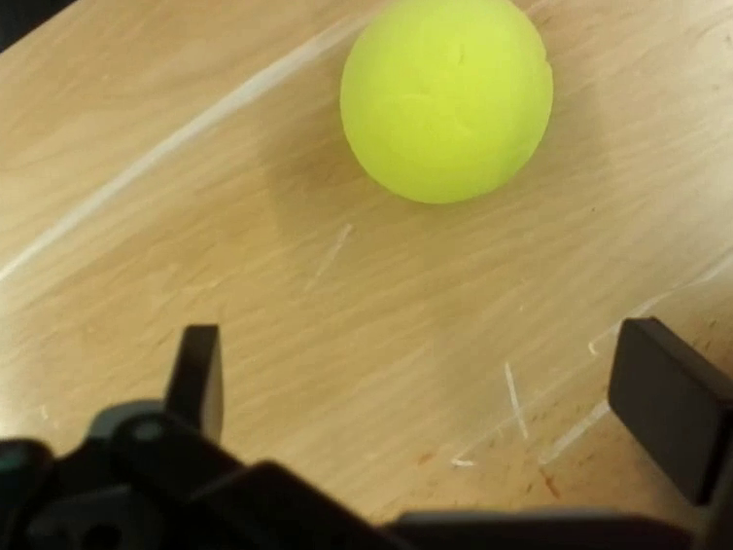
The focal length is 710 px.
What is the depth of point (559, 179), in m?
0.24
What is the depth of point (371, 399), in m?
0.25
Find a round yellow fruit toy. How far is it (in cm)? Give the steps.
Location: (445, 92)
Endpoints: (342, 128), (546, 60)
Span in pixels = √((546 - 342)² + (128 - 60)²) = 215 px
True span ≈ 6.0 cm
Depth = focal length · true span / span in pixels = 710 · 6.0 / 215 = 19.8 cm
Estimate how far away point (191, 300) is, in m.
0.25
